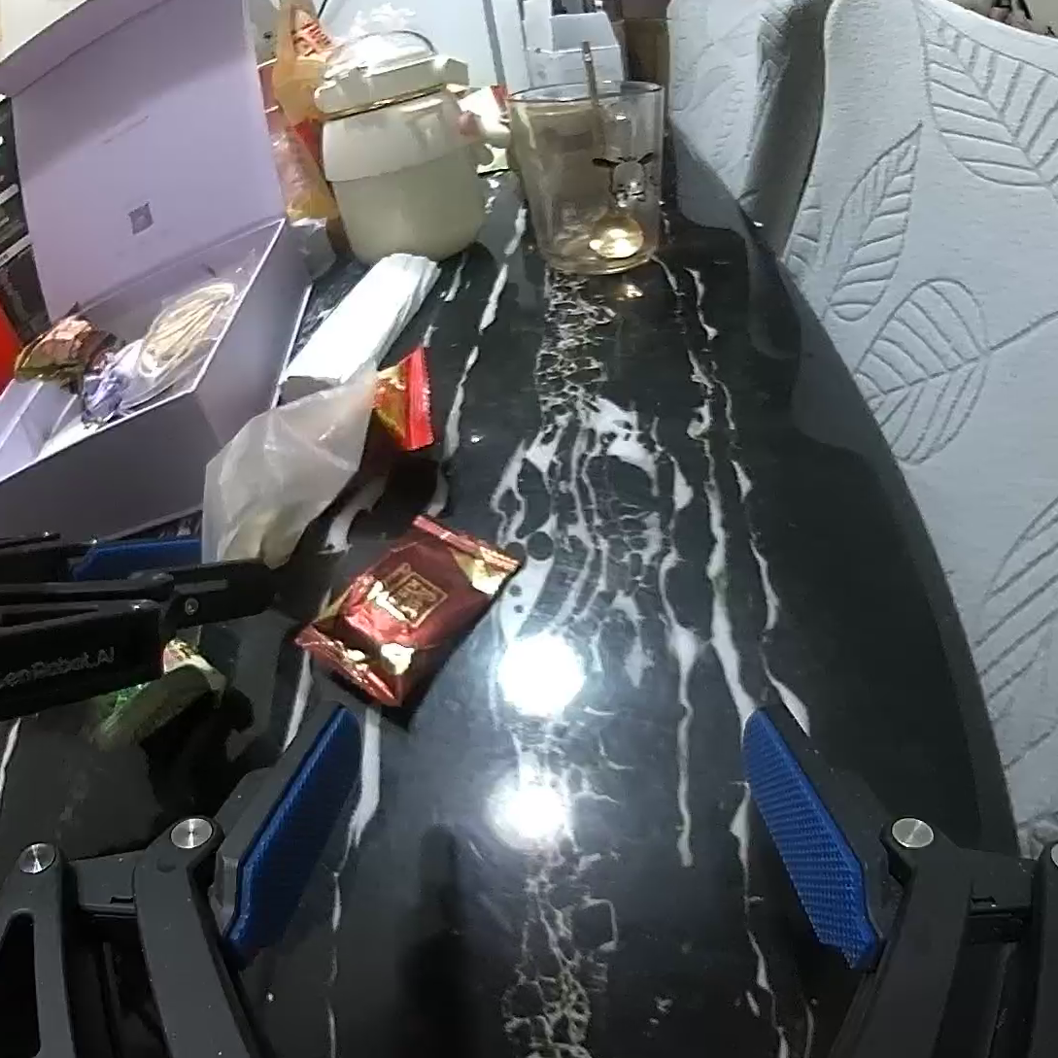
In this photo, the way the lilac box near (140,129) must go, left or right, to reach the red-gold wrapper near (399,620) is right.
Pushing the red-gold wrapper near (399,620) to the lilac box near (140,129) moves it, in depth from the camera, farther
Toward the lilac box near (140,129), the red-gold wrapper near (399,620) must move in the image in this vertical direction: up.
